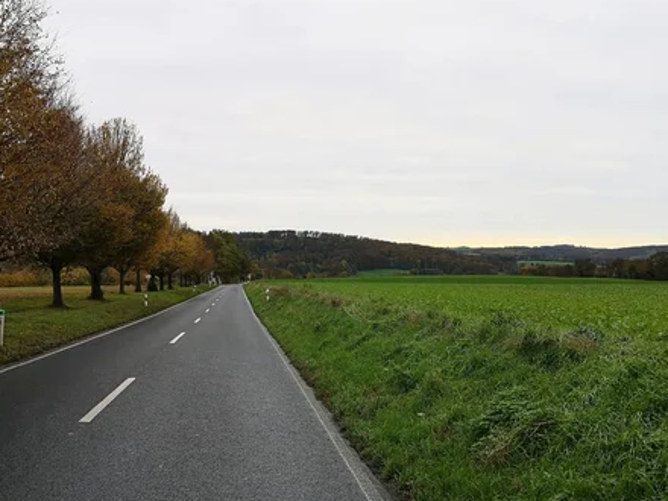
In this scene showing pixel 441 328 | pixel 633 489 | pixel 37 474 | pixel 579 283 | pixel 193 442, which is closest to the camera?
pixel 633 489

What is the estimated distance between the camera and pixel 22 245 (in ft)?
64.0

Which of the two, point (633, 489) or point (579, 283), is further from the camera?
point (579, 283)

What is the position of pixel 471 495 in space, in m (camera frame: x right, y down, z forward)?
(1.11, 1.99, 4.71)

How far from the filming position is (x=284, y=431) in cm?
670

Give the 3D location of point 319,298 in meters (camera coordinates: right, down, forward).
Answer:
(-0.64, 2.08, 25.04)

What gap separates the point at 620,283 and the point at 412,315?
5693 cm

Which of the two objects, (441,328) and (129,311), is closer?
(441,328)

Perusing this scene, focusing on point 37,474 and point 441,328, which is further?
point 441,328

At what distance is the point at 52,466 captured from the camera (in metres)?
5.18

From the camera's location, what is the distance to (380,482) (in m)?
5.34

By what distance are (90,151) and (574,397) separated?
22.2 metres

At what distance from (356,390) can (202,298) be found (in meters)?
41.6

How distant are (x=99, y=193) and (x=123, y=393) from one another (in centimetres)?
1598

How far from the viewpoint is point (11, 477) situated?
4885 millimetres

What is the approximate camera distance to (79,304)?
29.8 m

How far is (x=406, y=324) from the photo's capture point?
12.8m

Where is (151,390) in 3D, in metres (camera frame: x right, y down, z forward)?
(-2.80, 2.15, 8.79)

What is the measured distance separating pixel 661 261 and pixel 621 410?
81.2 meters

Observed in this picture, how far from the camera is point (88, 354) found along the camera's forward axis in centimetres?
1305

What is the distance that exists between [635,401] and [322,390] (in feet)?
16.6

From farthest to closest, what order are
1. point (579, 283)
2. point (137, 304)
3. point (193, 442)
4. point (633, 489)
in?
point (579, 283), point (137, 304), point (193, 442), point (633, 489)

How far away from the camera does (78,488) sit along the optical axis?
4685 mm
